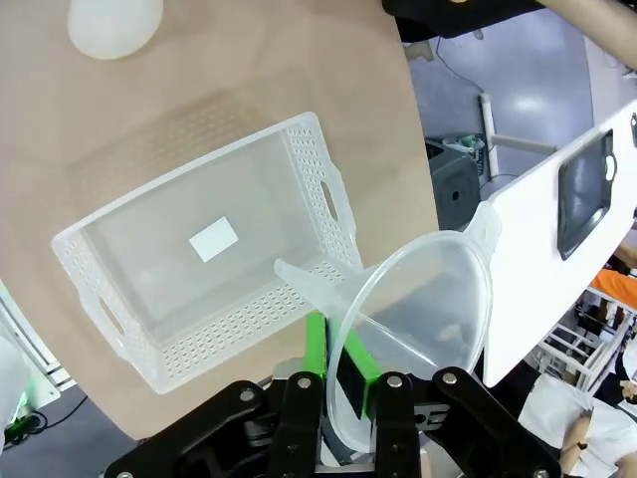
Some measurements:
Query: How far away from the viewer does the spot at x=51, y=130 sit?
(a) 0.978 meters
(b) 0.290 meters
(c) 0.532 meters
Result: (b) 0.290 meters
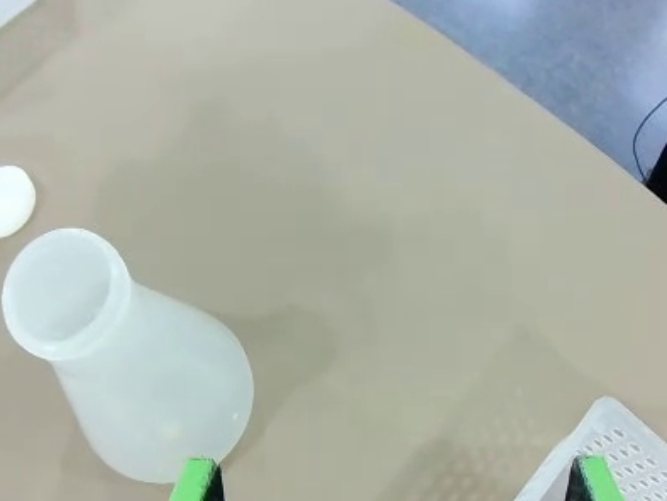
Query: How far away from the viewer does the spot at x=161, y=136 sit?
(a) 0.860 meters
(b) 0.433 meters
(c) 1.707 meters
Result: (b) 0.433 meters
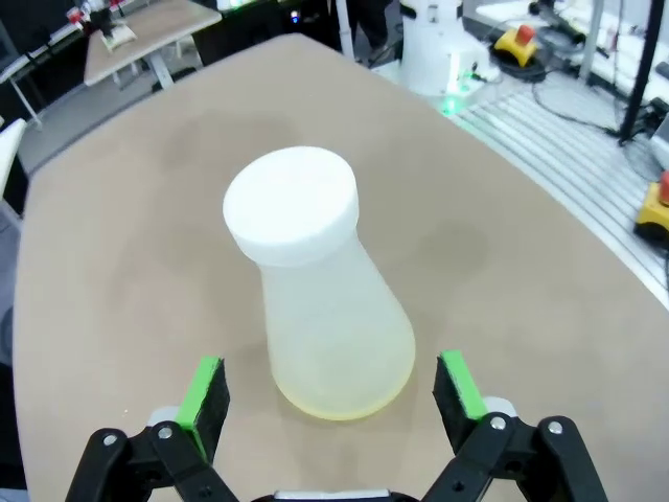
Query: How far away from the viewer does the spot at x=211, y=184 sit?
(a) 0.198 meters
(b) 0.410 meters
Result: (b) 0.410 meters
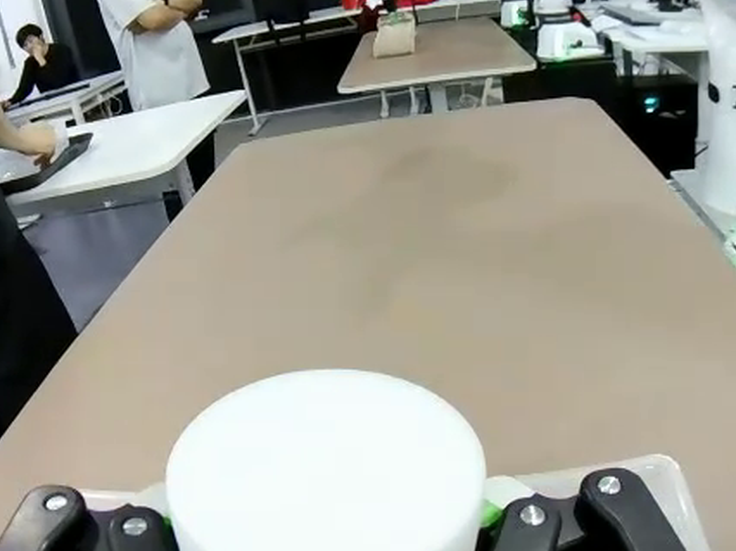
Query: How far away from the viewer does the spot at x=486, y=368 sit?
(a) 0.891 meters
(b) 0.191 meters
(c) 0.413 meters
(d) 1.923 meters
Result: (c) 0.413 meters
